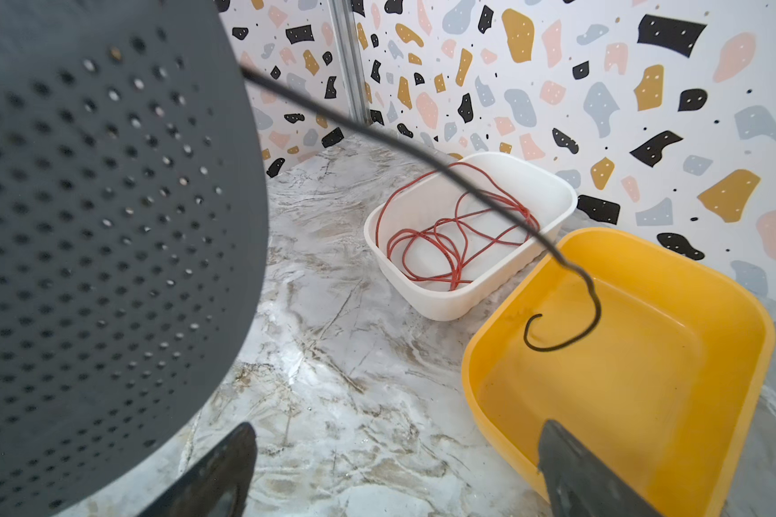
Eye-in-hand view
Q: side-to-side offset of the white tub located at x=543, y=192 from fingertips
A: 197 mm to the right.
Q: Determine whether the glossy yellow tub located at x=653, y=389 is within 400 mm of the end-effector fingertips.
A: Yep.
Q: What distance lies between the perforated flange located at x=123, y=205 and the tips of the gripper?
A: 91 mm.
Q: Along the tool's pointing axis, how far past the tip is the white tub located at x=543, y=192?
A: 331 mm.
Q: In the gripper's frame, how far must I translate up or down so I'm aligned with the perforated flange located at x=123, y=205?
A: 68 mm up.
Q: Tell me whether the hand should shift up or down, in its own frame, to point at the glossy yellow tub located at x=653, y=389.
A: Down.
